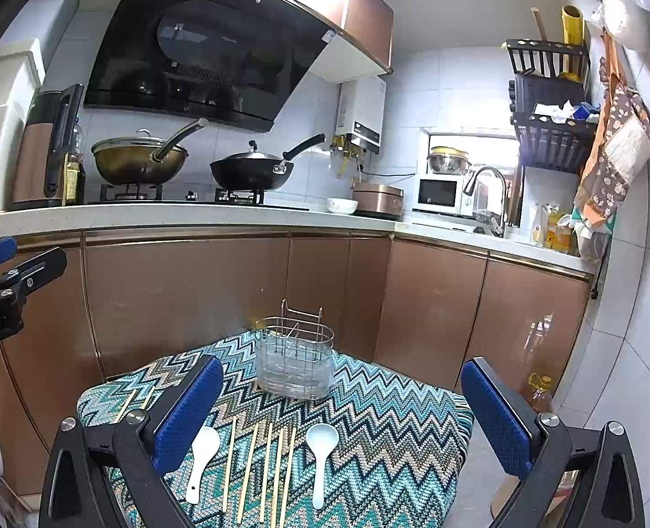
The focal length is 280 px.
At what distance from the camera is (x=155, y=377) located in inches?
18.30

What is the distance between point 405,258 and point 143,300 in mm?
1049

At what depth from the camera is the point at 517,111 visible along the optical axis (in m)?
0.882

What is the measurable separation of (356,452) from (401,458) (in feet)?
0.232

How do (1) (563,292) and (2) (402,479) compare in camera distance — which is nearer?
(2) (402,479)

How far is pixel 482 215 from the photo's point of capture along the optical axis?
4.606 ft

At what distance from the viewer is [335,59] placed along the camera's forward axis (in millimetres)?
1204

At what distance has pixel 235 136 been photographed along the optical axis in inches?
46.55

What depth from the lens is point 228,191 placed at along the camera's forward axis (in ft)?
3.328

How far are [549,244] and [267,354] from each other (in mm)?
1455

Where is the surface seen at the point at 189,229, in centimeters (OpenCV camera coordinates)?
(-30.8, -8.1, 58.0)

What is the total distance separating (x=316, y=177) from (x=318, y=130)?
0.982ft

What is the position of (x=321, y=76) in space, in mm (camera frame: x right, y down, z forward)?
(-37, -1146, 1429)

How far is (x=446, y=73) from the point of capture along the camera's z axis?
1.490 m

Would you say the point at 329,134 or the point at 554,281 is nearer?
the point at 554,281

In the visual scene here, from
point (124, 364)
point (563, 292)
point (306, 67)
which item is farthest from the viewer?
point (306, 67)

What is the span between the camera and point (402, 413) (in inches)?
18.02

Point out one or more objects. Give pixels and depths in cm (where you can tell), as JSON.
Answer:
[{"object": "bench", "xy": [382, 426], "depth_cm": 41.9}, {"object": "wire caddy", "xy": [295, 358]}]
